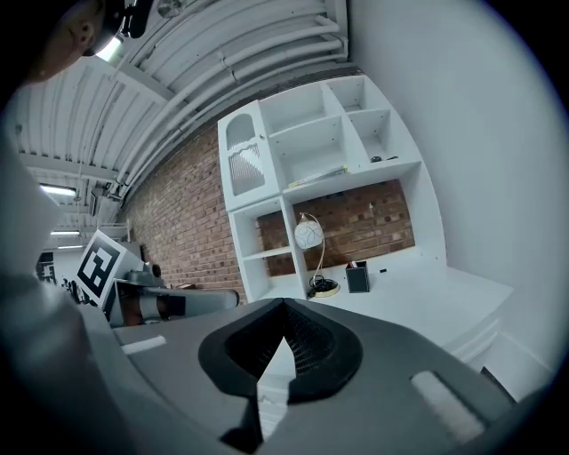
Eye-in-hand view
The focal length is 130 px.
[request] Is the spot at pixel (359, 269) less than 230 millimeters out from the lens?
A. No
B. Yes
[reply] A.
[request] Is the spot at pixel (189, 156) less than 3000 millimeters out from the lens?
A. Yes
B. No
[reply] A.
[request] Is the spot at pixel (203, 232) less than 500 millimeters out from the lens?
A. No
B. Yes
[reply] A.
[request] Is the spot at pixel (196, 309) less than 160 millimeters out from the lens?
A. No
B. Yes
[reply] B.
